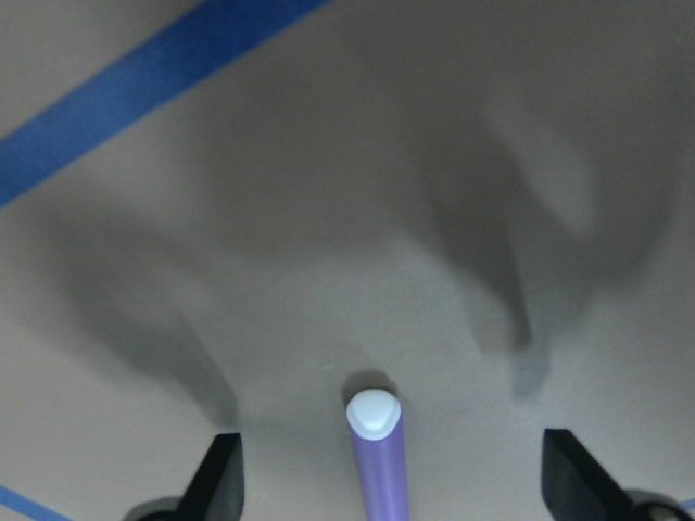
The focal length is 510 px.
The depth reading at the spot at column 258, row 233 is 131 millimeters.
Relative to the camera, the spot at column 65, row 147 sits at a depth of 113 millimeters.
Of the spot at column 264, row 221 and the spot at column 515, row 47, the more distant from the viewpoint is the spot at column 264, row 221.
